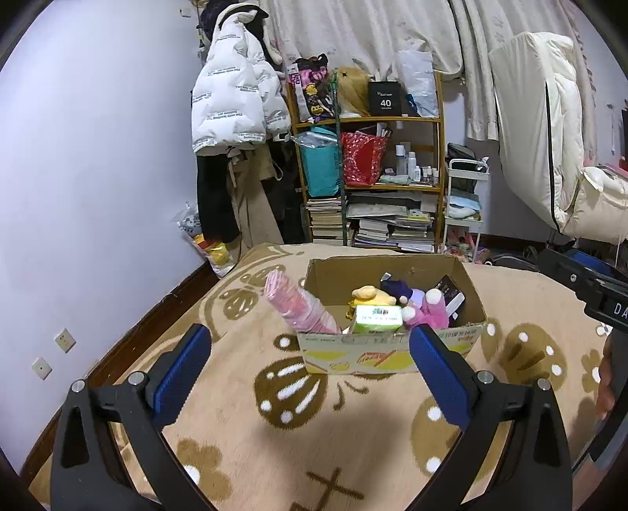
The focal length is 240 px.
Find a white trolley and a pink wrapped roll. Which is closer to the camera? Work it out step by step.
White trolley: pixel (464, 208), depth ≈ 94.0 cm
Pink wrapped roll: pixel (298, 310), depth ≈ 25.6 cm
Compare the depths: 25.6 < 94.0
Closer: pink wrapped roll
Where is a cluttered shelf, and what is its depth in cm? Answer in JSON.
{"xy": [373, 177], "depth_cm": 106.7}
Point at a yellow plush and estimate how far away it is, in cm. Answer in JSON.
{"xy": [370, 295], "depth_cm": 32.7}
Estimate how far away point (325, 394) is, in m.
0.306
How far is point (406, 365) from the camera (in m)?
0.295
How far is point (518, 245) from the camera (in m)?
1.121
